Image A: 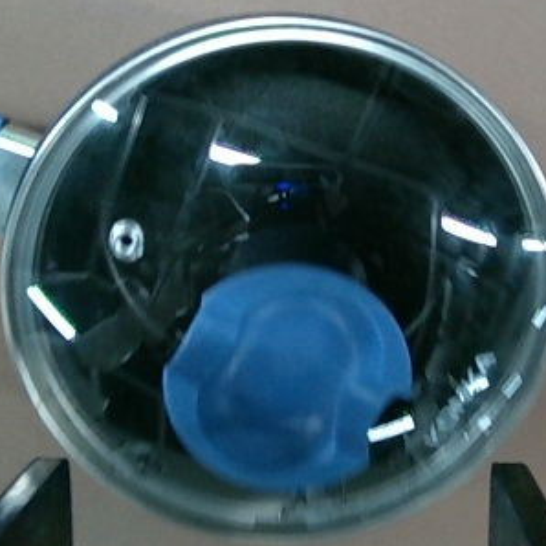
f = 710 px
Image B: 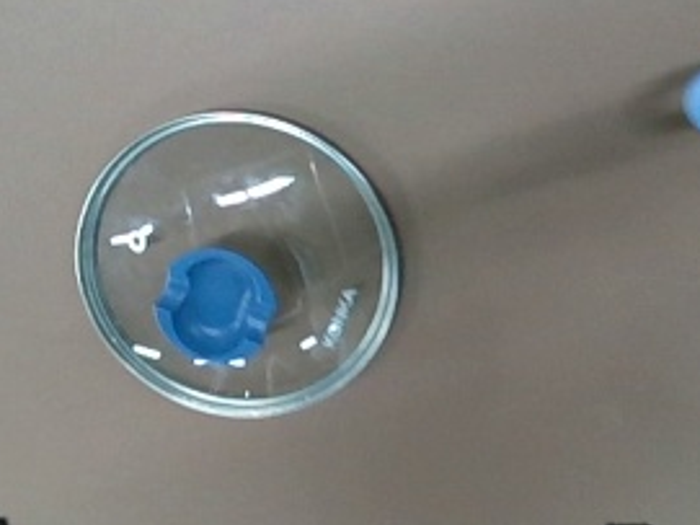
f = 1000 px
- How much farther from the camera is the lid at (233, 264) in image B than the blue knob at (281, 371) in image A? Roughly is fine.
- 312 mm
